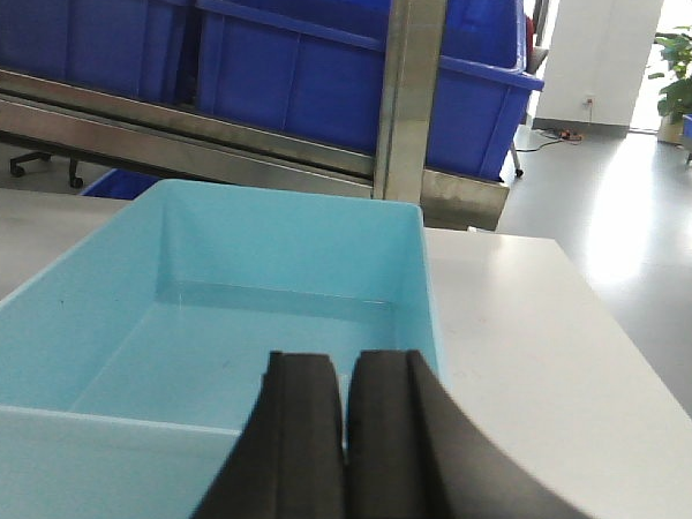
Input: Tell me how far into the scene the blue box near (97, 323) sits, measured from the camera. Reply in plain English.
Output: The blue box near (97, 323) sits about 409 mm away.
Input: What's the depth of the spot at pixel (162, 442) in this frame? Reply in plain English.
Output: About 236 mm from the camera.
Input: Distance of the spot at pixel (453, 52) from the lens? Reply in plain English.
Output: 884 mm or so.
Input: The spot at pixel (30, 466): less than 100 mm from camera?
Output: nope
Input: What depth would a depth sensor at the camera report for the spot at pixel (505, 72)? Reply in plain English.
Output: Approximately 742 mm.
